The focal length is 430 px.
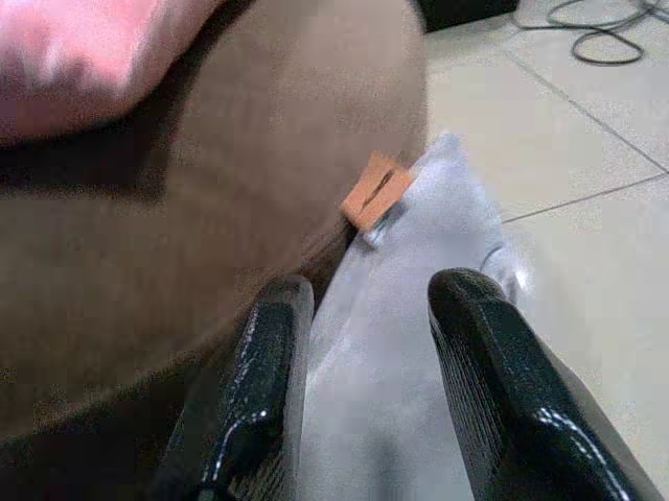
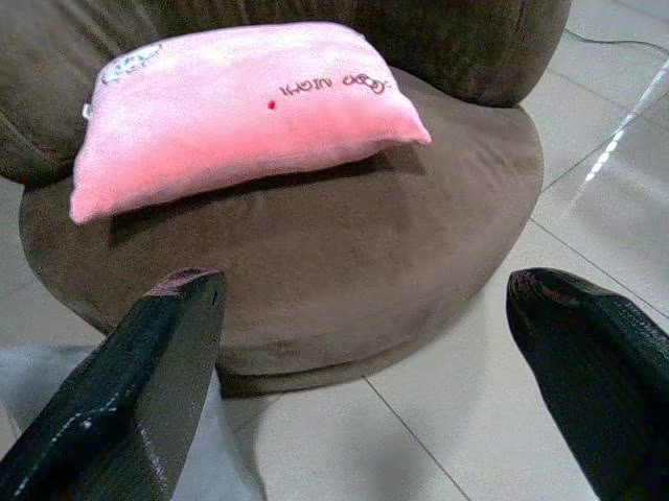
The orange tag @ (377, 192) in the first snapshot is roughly 48 millimeters across.
